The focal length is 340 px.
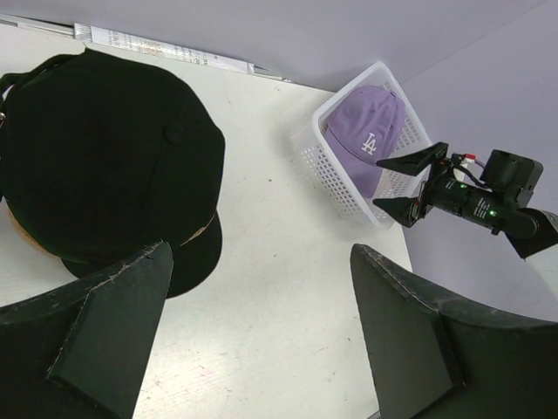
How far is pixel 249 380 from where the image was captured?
0.53 meters

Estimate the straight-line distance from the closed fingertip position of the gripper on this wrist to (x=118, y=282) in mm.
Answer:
64

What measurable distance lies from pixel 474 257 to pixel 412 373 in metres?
0.83

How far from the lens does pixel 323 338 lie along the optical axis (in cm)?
63.9

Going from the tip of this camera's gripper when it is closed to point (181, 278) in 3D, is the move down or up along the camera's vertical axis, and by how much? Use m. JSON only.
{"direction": "down", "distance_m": 0.059}

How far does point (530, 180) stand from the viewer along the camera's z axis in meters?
0.50

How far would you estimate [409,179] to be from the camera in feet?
2.55

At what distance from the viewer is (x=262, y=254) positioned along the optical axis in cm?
60.2

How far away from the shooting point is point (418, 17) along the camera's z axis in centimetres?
64.8

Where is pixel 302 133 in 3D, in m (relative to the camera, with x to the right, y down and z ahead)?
(0.058, -0.153, 0.664)

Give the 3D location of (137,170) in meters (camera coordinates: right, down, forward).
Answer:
(-0.096, -0.030, 0.243)

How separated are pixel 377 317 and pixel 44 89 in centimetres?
26.1

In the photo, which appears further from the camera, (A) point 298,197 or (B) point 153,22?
(A) point 298,197

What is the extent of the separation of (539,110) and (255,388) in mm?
755

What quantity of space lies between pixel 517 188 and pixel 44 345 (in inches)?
23.64

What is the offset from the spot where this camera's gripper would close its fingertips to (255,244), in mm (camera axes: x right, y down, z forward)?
(-25, 39, 448)

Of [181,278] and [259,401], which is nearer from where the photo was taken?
[181,278]

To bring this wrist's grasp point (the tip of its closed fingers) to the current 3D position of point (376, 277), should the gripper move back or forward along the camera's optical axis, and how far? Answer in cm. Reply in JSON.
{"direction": "back", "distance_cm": 3.5}

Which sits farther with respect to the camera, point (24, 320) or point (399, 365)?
point (399, 365)

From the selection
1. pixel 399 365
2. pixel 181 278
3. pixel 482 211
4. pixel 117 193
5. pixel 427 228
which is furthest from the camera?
pixel 427 228

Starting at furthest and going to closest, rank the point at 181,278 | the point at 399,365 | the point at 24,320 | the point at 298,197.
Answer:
the point at 298,197
the point at 181,278
the point at 399,365
the point at 24,320

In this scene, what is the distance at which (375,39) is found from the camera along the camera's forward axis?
2.282ft

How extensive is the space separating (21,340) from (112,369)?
4.0cm

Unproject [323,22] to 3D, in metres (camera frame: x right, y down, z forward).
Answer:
(0.094, -0.346, 0.617)

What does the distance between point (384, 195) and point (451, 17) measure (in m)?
0.37

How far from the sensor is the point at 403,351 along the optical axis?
0.299ft

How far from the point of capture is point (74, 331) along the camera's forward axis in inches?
3.05
